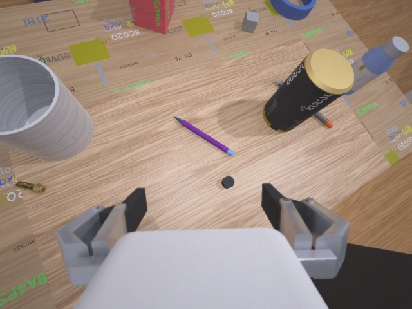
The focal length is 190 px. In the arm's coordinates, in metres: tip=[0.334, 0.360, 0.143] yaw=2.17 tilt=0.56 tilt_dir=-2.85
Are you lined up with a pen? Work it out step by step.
Pen: at (205, 136)
Going straight down, the gripper lands at: (190, 203)
Gap right in the image ≈ 0.024 m
Gap up in the image ≈ 0.100 m
Image right, in the arm's axes = (cos(yaw), sin(yaw)) = (cos(2.17), sin(2.17)) = (-0.564, 0.826)
Image up, in the arm's axes = (-sin(yaw), cos(yaw)) = (-0.826, -0.564)
Move = gap right · image right + gap up · image up = 0.024 · (-0.564, 0.826) + 0.100 · (-0.826, -0.564) = (-0.096, -0.037) m
New position = tip + move = (0.334, 0.360) + (-0.096, -0.037) = (0.238, 0.323) m
Length of the move = √((-0.096)² + (-0.037)²) = 0.103 m
Lined up (within 0.02 m)? 0.103 ≥ 0.02, so no
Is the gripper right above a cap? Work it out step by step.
Cap: at (227, 182)
Going straight down, the gripper lands at: (190, 203)
Gap right in the image ≈ 0.055 m
Gap up in the image ≈ 0.028 m
Image right, in the arm's axes = (cos(yaw), sin(yaw)) = (cos(2.17), sin(2.17)) = (-0.564, 0.826)
Image up, in the arm's axes = (-sin(yaw), cos(yaw)) = (-0.826, -0.564)
Move = gap right · image right + gap up · image up = 0.055 · (-0.564, 0.826) + 0.028 · (-0.826, -0.564) = (-0.054, 0.030) m
New position = tip + move = (0.334, 0.360) + (-0.054, 0.030) = (0.280, 0.390) m
Length of the move = √((-0.054)² + 0.030²) = 0.062 m
Lined up (within 0.02 m)? 0.062 ≥ 0.02, so no
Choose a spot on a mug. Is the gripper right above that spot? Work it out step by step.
Mug: at (31, 102)
Going straight down, the gripper lands at: (190, 203)
Gap right in the image ≈ -0.214 m
Gap up in the image ≈ 0.135 m
Image right, in the arm's axes = (cos(yaw), sin(yaw)) = (cos(2.17), sin(2.17)) = (-0.564, 0.826)
Image up, in the arm's axes = (-sin(yaw), cos(yaw)) = (-0.826, -0.564)
Move = gap right · image right + gap up · image up = -0.214 · (-0.564, 0.826) + 0.135 · (-0.826, -0.564) = (0.009, -0.253) m
New position = tip + move = (0.334, 0.360) + (0.009, -0.253) = (0.343, 0.107) m
Length of the move = √(0.009² + (-0.253)²) = 0.253 m
Lined up (within 0.02 m)? 0.253 ≥ 0.02, so no
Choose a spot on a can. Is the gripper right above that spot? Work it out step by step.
Can: at (308, 89)
Going straight down, the gripper lands at: (190, 203)
Gap right in the image ≈ 0.136 m
Gap up in the image ≈ 0.126 m
Image right, in the arm's axes = (cos(yaw), sin(yaw)) = (cos(2.17), sin(2.17)) = (-0.564, 0.826)
Image up, in the arm's axes = (-sin(yaw), cos(yaw)) = (-0.826, -0.564)
Move = gap right · image right + gap up · image up = 0.136 · (-0.564, 0.826) + 0.126 · (-0.826, -0.564) = (-0.181, 0.041) m
New position = tip + move = (0.334, 0.360) + (-0.181, 0.041) = (0.153, 0.401) m
Length of the move = √((-0.181)² + 0.041²) = 0.186 m
Lined up (within 0.02 m)? 0.186 ≥ 0.02, so no
